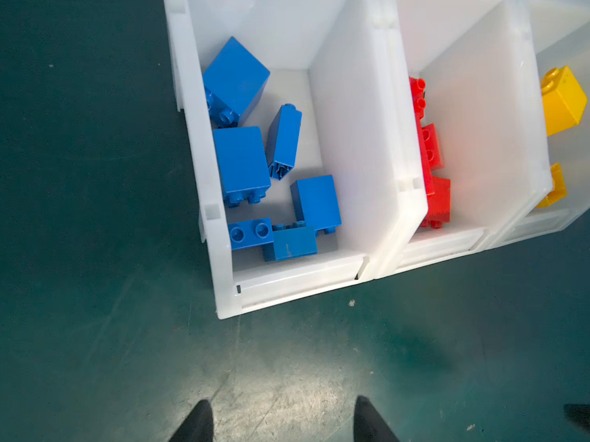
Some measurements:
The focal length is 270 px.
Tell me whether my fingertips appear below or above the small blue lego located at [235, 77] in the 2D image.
below
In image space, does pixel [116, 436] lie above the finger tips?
no
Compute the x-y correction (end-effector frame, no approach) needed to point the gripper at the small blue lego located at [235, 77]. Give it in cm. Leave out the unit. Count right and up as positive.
[-2.8, 10.4]
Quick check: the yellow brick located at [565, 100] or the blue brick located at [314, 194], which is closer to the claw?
blue brick
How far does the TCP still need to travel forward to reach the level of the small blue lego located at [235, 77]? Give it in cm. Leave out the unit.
14.2
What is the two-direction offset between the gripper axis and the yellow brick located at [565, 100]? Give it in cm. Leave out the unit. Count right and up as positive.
[24.7, 9.3]
